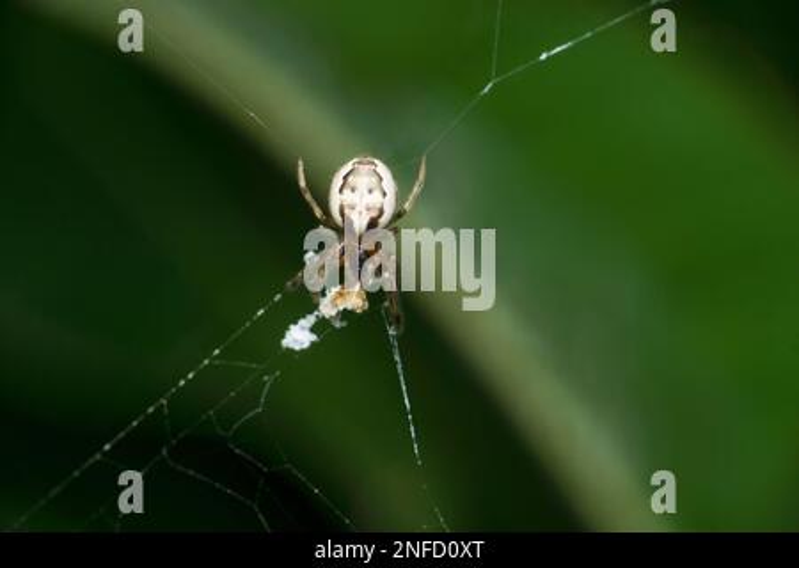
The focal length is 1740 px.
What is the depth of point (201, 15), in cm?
13.2
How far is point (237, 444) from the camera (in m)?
0.133
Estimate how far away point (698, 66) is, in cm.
13.1
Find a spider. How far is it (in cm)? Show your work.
Position in the image: (363, 213)
Edge pixels: (354, 158), (395, 332)
Apparent size = √((395 − 354)² + (332 − 158)²) = 179 px
True size ≈ 1.4 cm
Distance from the camera = focal length × true size / apparent size = 1740 × 1.4 / 179 = 13.6 cm
